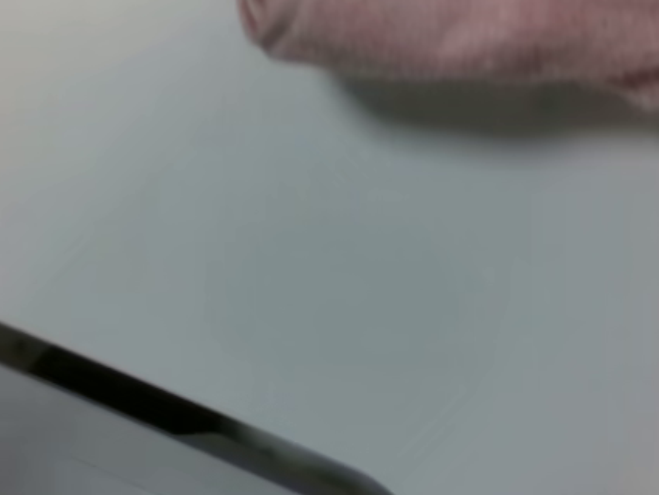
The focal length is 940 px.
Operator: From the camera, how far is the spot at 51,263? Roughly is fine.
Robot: It's about 0.38 m away.
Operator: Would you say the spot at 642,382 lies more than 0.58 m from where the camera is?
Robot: no
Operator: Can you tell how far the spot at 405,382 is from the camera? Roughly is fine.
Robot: I'd estimate 0.36 m.
